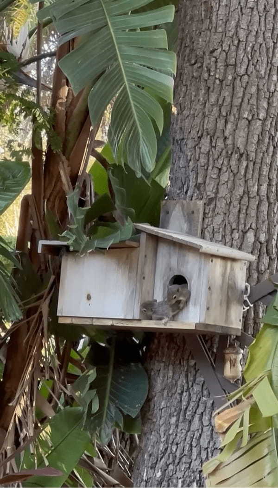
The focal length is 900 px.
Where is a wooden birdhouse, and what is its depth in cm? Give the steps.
Pixel: (150, 279)
Endpoints: (60, 285), (244, 281)
Apparent size = sqrt((244 - 60)**2 + (285 - 281)**2) = 184 px
True size ~ 54.3 cm
Depth = focal length * true size / apparent size = 900 * 54.3 / 184 = 265.6 cm
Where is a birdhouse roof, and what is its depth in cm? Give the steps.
Pixel: (196, 243)
Endpoints: (135, 225), (253, 259)
Apparent size = sqrt((253 - 135)**2 + (259 - 225)**2) = 123 px
True size ~ 35.2 cm
Depth = focal length * true size / apparent size = 900 * 35.2 / 123 = 257.6 cm
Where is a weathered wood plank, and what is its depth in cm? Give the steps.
Pixel: (147, 325)
Endpoints: (58, 321), (236, 331)
Apparent size = sqrt((236 - 58)**2 + (331 - 321)**2) = 178 px
True size ~ 51.9 cm
Depth = focal length * true size / apparent size = 900 * 51.9 / 178 = 262.4 cm
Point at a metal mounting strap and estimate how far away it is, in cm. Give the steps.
Pixel: (207, 369)
Endpoints: (190, 334), (223, 404)
Apparent size = sqrt((223 - 190)**2 + (404 - 334)**2) = 77 px
True size ~ 23.4 cm
Depth = focal length * true size / apparent size = 900 * 23.4 / 77 = 273.5 cm
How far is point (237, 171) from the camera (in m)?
2.803
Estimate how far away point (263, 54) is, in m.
2.831
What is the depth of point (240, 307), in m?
2.699
